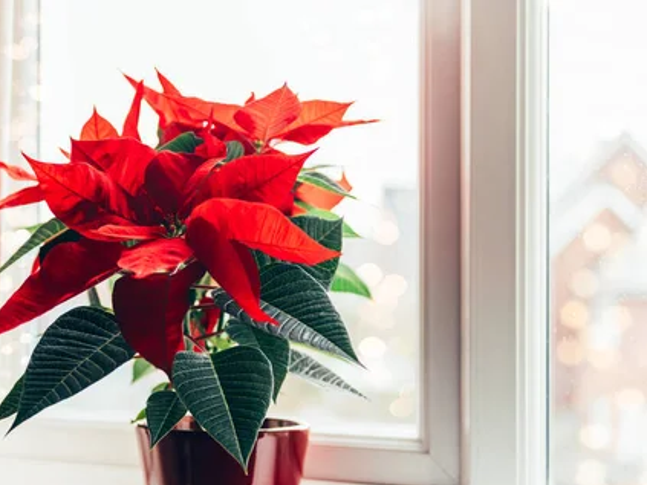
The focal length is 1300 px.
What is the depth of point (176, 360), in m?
0.929
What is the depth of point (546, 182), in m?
1.140
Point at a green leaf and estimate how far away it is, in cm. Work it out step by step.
Pixel: (295, 311)
Edge pixels: (219, 289), (360, 363)
Apparent size = sqrt((360 - 219)^2 + (363 - 289)^2) = 159 px
Physical size: about 11.5 cm
Depth = focal length * physical size / apparent size = 1300 * 11.5 / 159 = 94.0 cm
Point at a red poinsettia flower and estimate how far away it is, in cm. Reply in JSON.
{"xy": [170, 213], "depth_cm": 96.3}
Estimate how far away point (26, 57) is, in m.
1.389
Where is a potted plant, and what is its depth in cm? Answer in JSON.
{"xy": [195, 309], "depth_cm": 103.8}
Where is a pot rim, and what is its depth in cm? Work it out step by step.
Pixel: (271, 430)
Edge pixels: (136, 427), (309, 426)
Apparent size = sqrt((309 - 136)^2 + (427 - 426)^2) = 173 px
Physical size: about 14.6 cm
Depth = focal length * physical size / apparent size = 1300 * 14.6 / 173 = 109.7 cm
